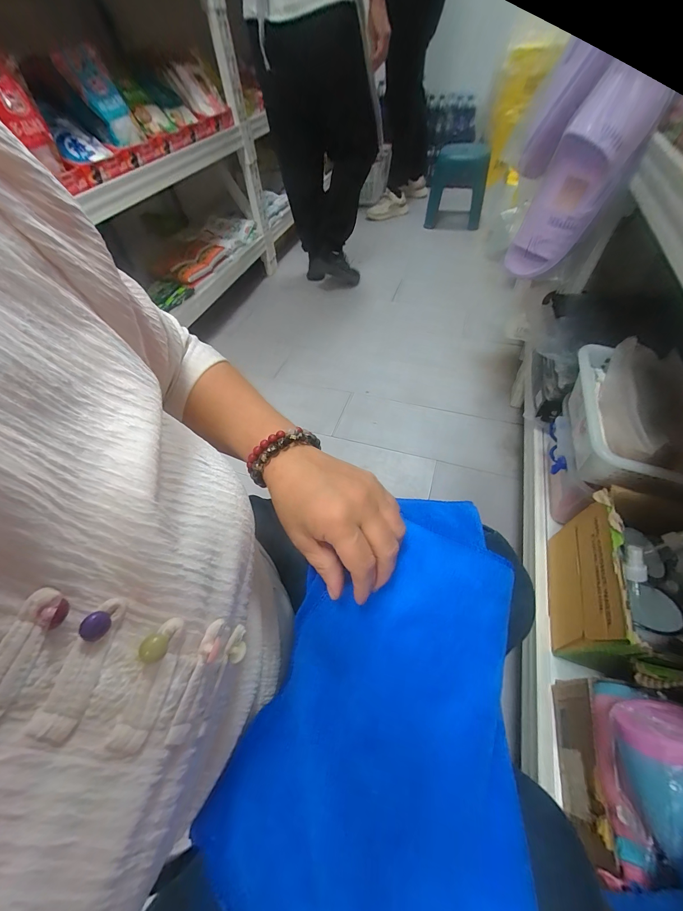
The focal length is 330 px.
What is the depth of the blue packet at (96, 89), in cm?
86.4
